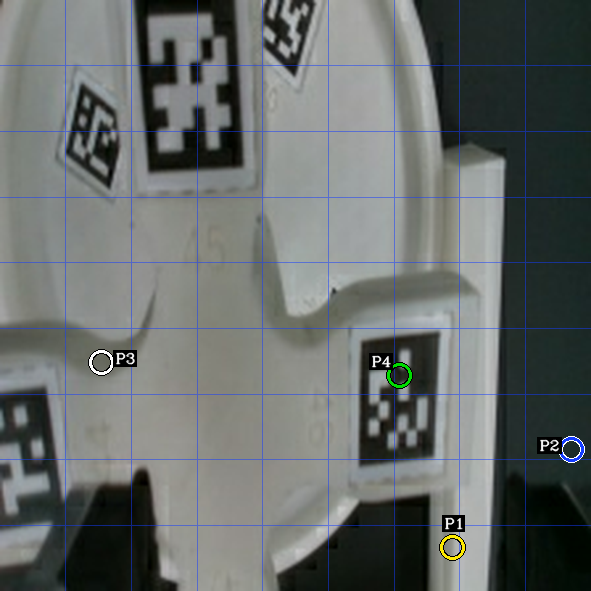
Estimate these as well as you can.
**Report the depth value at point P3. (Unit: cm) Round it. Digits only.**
10

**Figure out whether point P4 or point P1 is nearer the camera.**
point P4

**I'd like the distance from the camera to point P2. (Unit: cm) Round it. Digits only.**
25

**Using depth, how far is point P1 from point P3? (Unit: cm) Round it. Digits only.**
18

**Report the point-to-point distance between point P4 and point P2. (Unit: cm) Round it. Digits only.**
20

